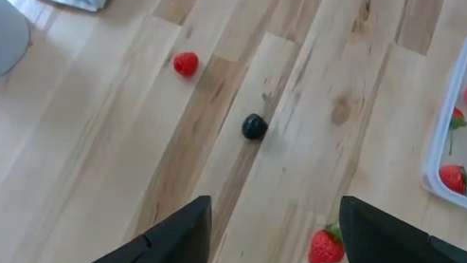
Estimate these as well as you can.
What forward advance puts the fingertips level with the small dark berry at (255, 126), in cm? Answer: 19.6 cm.
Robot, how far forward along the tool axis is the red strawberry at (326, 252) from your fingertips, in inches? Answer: 5.1 in.
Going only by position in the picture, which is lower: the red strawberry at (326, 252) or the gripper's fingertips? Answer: The red strawberry at (326, 252).
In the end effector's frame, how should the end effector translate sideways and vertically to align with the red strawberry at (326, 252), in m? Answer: 0.053 m to the right / 0.114 m down.
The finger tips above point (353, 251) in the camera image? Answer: Yes.
